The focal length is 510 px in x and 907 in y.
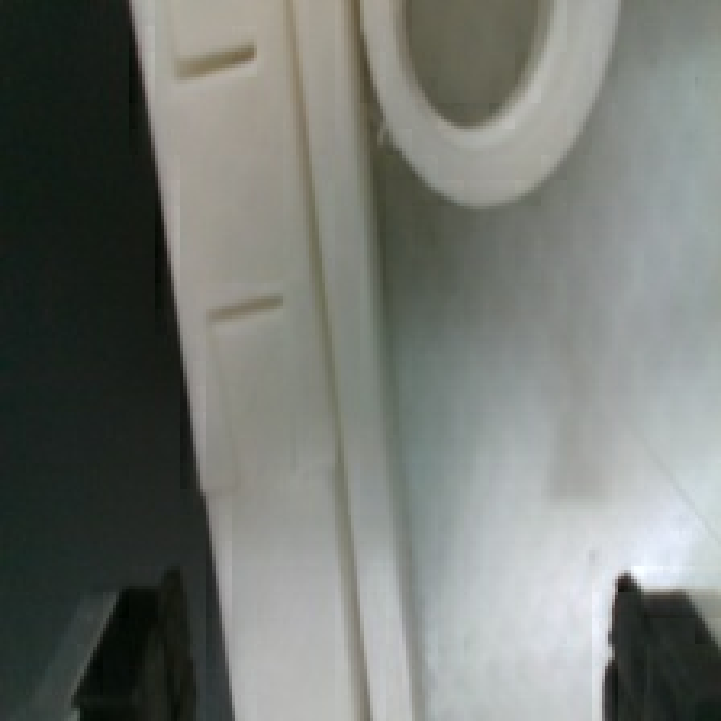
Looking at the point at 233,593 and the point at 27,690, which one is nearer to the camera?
the point at 233,593

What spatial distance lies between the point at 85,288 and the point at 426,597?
7.9 centimetres

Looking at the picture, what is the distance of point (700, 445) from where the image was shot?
0.097 m

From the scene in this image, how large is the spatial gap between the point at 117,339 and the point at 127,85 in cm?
2.9

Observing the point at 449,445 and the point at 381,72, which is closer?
the point at 381,72

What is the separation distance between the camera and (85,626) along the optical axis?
7.5 centimetres

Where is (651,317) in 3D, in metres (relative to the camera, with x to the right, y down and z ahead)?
(0.053, -0.004, 0.095)

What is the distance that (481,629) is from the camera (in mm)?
107

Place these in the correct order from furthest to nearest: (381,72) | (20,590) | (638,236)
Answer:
(20,590)
(638,236)
(381,72)

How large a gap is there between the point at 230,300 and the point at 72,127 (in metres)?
0.050

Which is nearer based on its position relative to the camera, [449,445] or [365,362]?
[365,362]

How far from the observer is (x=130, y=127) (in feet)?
0.326

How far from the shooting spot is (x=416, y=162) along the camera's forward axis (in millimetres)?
69

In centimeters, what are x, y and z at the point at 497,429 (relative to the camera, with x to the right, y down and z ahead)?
(2.6, 0.8, 10.0)

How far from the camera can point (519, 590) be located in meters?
0.105

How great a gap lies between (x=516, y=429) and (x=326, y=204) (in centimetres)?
4.9

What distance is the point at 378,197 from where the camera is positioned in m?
0.095

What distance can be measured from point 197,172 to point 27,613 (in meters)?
0.086

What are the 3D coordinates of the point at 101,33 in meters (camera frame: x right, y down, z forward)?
(-0.050, -0.034, 0.097)

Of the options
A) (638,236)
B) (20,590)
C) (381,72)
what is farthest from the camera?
(20,590)

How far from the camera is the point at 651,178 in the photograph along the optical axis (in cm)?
9.1

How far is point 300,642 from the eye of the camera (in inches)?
3.28

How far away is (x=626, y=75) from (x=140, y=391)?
0.100 meters
